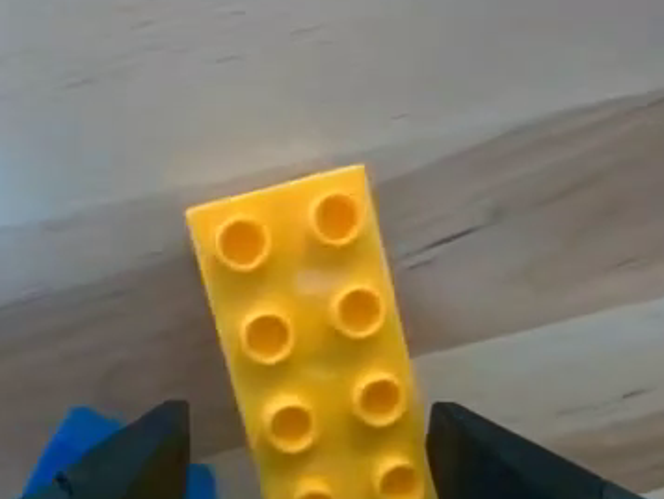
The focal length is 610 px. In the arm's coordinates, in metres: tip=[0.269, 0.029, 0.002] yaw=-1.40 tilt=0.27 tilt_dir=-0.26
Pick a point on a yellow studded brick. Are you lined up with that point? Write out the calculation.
Yellow studded brick: at (311, 354)
Where the gripper would land: (320, 432)
Offset right in the picture: about -0.004 m
Offset up in the picture: about 0.015 m
Picture right, in the arm's axes = (cos(yaw), sin(yaw)) = (cos(-1.40), sin(-1.40)) = (0.170, -0.985)
Picture up, in the arm's axes = (-sin(yaw), cos(yaw)) = (0.985, 0.170)
Move = offset right * picture right + offset up * picture up = -0.004 * (0.170, -0.985) + 0.015 * (0.985, 0.170) = (0.014, 0.006) m
New position = tip + move = (0.269, 0.029) + (0.014, 0.006) = (0.283, 0.035) m
Length of the move = sqrt(0.014^2 + 0.006^2) = 0.015 m
Lined up (within 0.02 m)? 0.015 < 0.02, so yes
